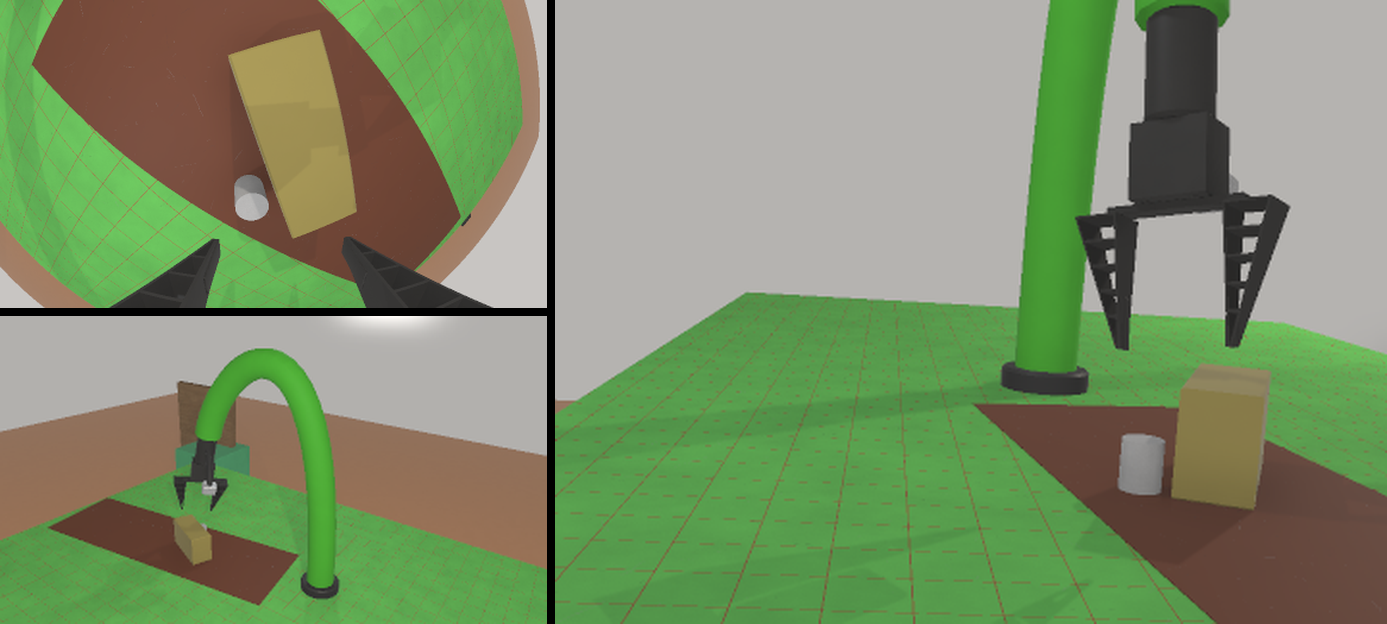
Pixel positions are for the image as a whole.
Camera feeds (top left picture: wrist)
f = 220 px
To center the gripper on the cylinder, go left or right? left
The block: how do the jaws need to move on all three axes to get there? Measure in inches. Roughly is fine. Digits only. Use signs: + is right and down and forward. (+0, -3, +0)
Estimate how far from the lens the cylinder is. Measure in inches. Roughly is fine. Digits only. 7
